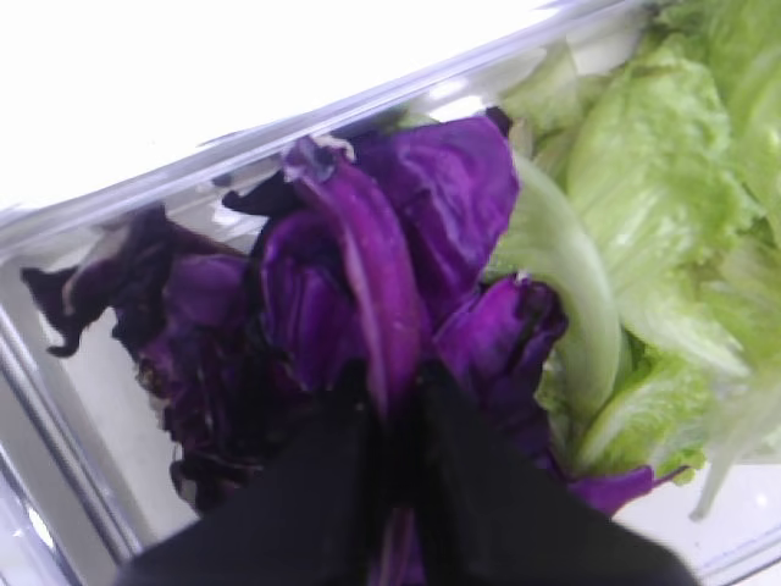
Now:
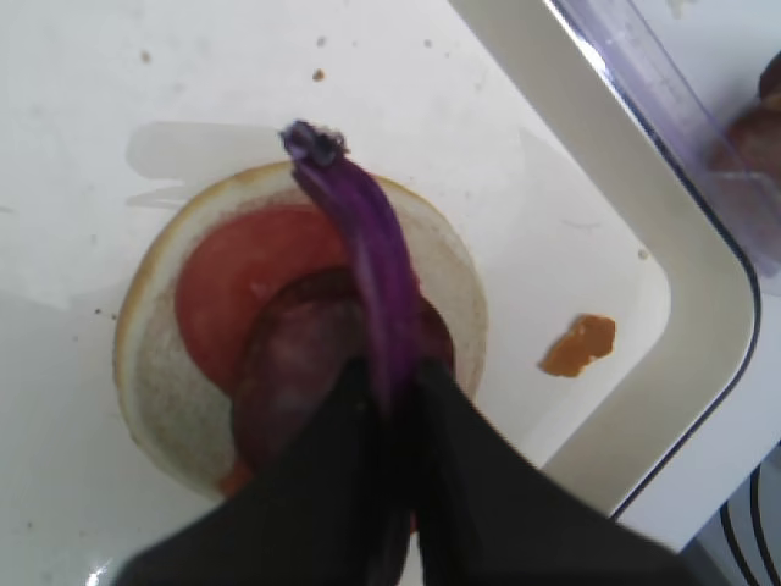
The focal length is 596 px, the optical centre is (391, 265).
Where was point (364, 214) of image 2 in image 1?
moved
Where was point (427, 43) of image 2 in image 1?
out of view
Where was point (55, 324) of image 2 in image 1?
out of view
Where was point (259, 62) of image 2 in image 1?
out of view
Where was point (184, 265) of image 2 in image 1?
out of view
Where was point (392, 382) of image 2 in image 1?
moved
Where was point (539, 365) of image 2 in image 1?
out of view
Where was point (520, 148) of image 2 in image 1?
out of view
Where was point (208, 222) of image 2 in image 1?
out of view
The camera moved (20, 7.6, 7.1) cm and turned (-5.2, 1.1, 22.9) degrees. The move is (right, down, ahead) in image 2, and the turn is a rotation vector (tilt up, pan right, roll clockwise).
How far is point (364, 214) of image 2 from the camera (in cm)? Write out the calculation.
Same point in image 1: it moved, so can't triangulate
Depth ~ 11.0 cm
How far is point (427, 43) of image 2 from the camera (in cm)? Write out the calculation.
Same point in image 1: out of view, so can't triangulate
Depth ~ 15.7 cm
